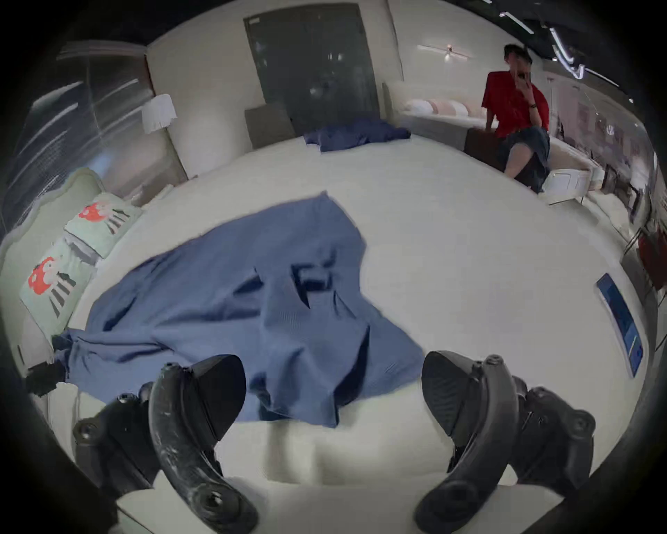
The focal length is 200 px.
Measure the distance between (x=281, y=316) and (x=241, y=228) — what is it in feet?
0.424

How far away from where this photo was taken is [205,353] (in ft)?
0.545

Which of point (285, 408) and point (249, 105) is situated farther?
point (249, 105)

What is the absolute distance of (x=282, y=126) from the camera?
1.354 meters

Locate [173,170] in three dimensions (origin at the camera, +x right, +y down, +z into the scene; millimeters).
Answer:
(-1991, -1203, 1725)

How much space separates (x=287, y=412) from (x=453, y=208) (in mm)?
298

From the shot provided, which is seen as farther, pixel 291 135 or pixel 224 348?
pixel 291 135

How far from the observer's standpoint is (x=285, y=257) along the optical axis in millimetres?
181

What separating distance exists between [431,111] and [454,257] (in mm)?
2545

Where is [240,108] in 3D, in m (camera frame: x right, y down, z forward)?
(-1.141, -1.945, 1.728)

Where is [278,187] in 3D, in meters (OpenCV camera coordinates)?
(-0.113, -0.163, 0.374)

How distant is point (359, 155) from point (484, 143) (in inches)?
50.87

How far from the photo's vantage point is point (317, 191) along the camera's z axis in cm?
32.0

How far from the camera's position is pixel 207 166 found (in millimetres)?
2036

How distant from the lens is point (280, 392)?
0.430ft

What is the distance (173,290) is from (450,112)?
293.7 cm

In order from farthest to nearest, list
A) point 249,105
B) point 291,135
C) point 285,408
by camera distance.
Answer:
point 249,105, point 291,135, point 285,408

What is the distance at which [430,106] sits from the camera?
1628mm

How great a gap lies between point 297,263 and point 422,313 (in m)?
0.113

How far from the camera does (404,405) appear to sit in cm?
9.7

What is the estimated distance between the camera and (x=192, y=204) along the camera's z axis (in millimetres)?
474

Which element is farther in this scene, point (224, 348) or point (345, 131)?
point (345, 131)

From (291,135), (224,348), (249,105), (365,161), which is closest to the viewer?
(224,348)
